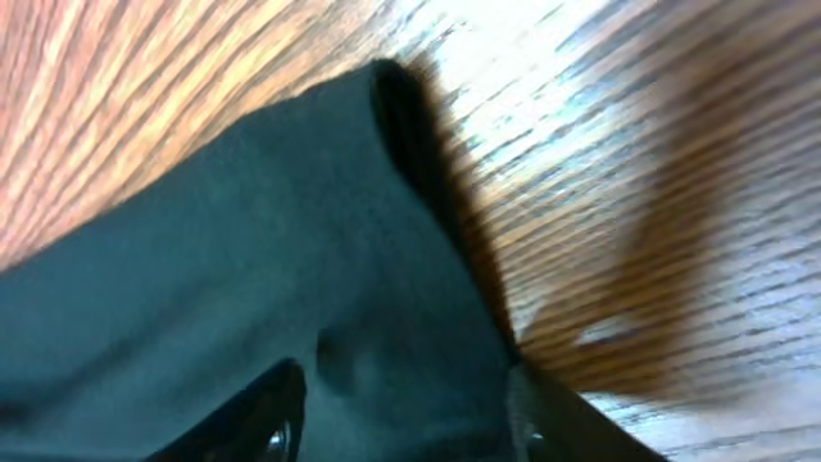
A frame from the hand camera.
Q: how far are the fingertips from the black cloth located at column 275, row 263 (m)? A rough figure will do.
0.05 m

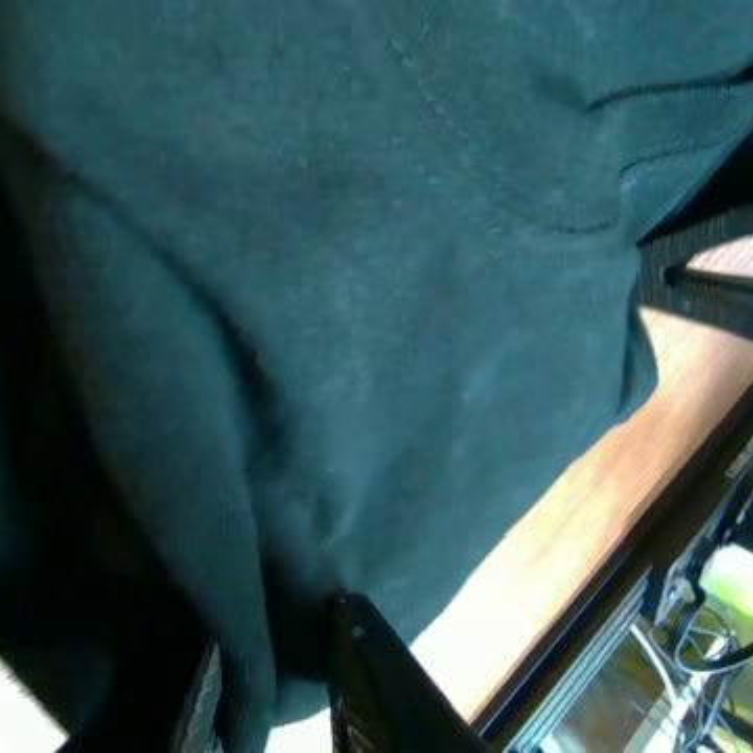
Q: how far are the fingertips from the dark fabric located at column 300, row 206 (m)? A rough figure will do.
0.07 m

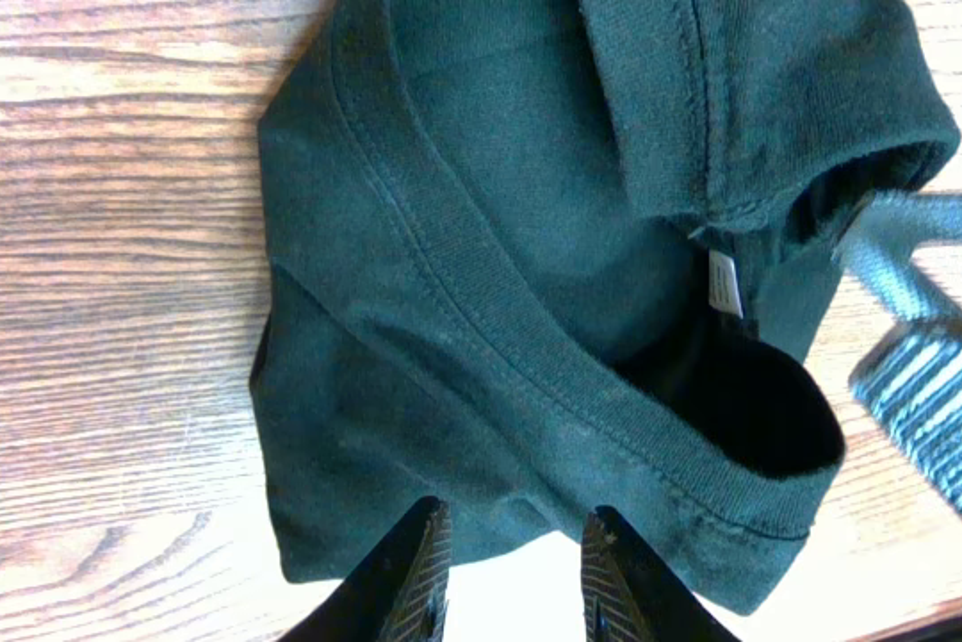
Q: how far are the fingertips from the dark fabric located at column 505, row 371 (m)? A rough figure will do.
0.07 m

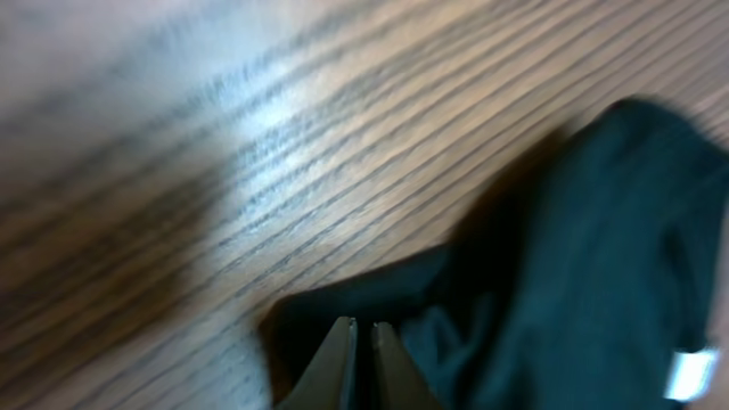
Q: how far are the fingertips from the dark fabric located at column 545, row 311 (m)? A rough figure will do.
0.07 m

